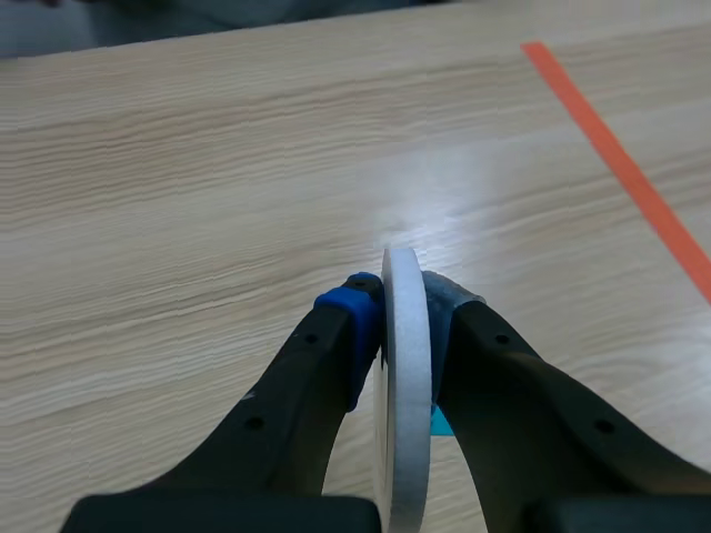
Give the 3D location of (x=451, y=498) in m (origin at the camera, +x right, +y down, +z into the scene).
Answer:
(0.041, 0.099, 0.192)

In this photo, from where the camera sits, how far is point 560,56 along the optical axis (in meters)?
0.335

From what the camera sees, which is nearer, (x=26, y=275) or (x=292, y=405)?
(x=292, y=405)

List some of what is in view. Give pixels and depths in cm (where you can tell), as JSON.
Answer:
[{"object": "white card", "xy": [403, 366], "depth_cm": 11.3}, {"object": "blue brick", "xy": [442, 422]}]

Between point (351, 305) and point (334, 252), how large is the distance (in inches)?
4.54

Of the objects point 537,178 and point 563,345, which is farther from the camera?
point 537,178

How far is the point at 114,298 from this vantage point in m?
0.224

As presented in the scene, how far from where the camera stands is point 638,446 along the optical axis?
0.077 m

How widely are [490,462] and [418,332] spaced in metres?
0.037

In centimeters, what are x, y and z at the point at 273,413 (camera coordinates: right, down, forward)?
(-1.7, 2.8, 8.7)

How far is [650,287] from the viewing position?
0.247 m

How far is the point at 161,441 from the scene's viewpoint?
0.638 ft

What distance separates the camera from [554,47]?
34.0 centimetres

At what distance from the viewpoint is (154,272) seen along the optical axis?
0.232 meters

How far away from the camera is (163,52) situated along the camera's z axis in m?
0.310

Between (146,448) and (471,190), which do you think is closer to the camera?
(146,448)

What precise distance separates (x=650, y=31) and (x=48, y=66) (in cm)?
46.0

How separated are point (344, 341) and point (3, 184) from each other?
9.84 inches
